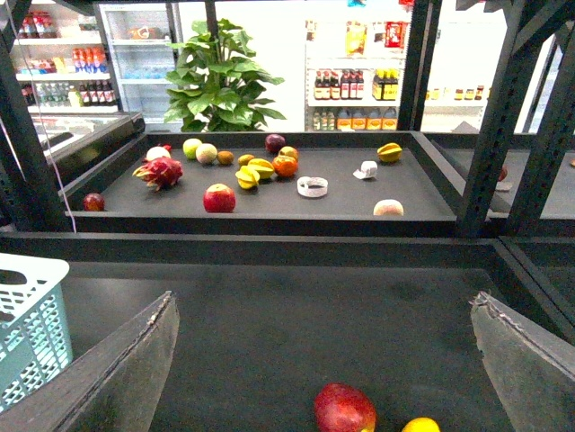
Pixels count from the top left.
In end-effector terms, how much left/right and up/down until the tool tip points at the red fruit at (344,409)? Tell me briefly.
Move 0.067 meters to the right and 0.387 meters down.
How far ahead along the tool axis is the red fruit at (344,409) from the TCP? Tell me briefly.
Still 0.208 meters.
